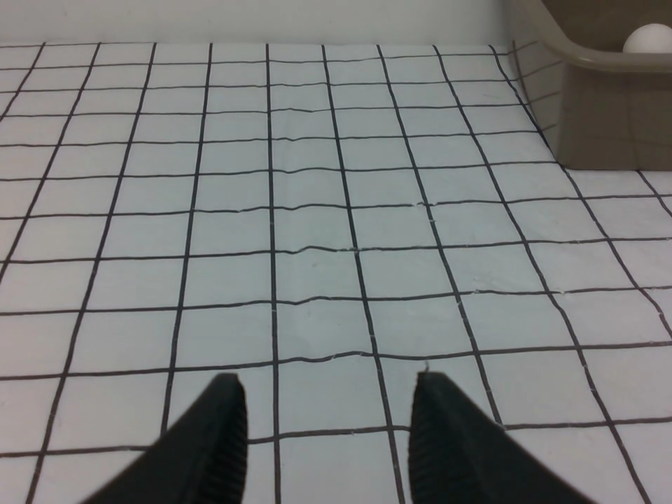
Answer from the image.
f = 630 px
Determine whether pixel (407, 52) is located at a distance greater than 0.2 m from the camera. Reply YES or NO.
YES
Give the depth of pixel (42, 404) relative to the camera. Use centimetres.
27.3 cm
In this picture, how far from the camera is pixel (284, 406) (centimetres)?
27.6 cm
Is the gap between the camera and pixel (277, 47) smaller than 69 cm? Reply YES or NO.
YES
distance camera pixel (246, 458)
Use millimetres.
111 mm
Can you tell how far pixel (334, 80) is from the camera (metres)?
0.508 m
